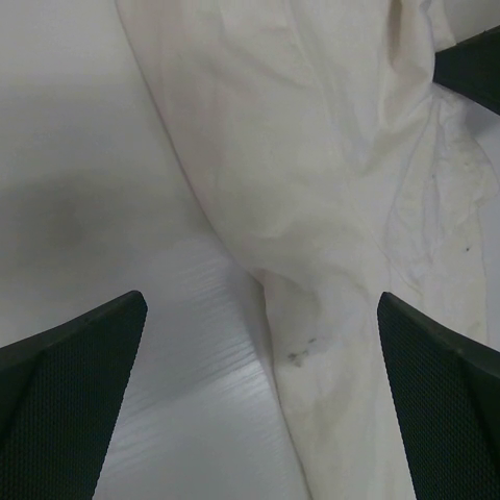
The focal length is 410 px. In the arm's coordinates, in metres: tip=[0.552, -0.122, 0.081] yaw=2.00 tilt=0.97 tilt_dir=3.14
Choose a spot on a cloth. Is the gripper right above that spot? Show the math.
Cloth: at (326, 188)
Spot straight below the gripper: (196, 282)
Offset right in the image ≈ 0.068 m
Offset up in the image ≈ 0.049 m
Image right, in the arm's axes = (cos(yaw), sin(yaw)) = (cos(2.00), sin(2.00)) = (-0.416, 0.909)
Image up, in the arm's axes = (-sin(yaw), cos(yaw)) = (-0.909, -0.416)
Move = offset right × image right + offset up × image up = 0.068 × (-0.416, 0.909) + 0.049 × (-0.909, -0.416) = (-0.073, 0.041) m
Goal = tip + move = (0.552, -0.122) + (-0.073, 0.041) = (0.479, -0.081) m
Distance to move = √((-0.073)² + 0.041²) = 0.084 m
Lined up (within 0.02 m)? 0.084 ≥ 0.02, so no
